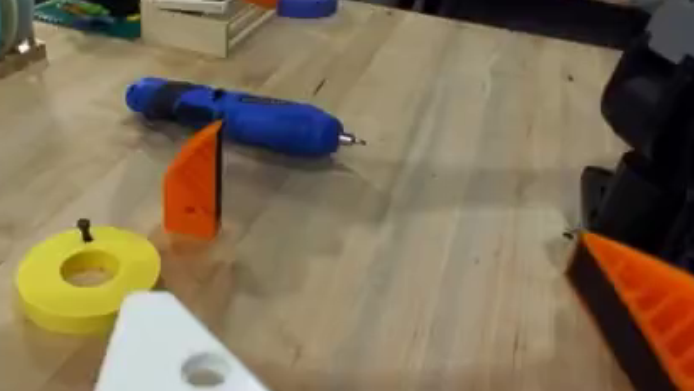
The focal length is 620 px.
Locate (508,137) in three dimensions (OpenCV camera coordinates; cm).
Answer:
(16.2, -5.8, 64.8)

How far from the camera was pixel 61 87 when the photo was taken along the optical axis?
2.030 feet

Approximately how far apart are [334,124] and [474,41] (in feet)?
1.402

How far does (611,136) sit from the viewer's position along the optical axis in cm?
68.5

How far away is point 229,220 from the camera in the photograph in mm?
469

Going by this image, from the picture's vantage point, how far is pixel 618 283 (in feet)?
0.654

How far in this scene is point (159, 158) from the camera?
530 millimetres

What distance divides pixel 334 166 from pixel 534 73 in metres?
0.375

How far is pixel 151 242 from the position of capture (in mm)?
433

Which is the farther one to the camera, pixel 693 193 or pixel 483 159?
pixel 483 159

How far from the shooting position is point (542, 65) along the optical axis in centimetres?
84.5

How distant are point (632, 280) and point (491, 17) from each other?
219.8 cm

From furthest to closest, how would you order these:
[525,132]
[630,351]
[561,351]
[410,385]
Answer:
[525,132]
[561,351]
[410,385]
[630,351]

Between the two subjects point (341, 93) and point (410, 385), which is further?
point (341, 93)

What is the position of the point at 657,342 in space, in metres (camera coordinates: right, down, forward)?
(0.082, 0.039, 0.172)

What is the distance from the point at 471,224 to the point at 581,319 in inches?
4.50

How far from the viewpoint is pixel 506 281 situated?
17.91 inches

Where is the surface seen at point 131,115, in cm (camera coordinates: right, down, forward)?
(-21.1, -7.8, 58.8)

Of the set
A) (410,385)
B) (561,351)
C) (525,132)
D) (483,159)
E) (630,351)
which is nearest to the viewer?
(630,351)

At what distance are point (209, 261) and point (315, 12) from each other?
567 mm

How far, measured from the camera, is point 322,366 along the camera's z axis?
1.190ft

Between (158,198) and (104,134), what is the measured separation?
0.118m

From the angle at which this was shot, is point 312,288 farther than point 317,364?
Yes
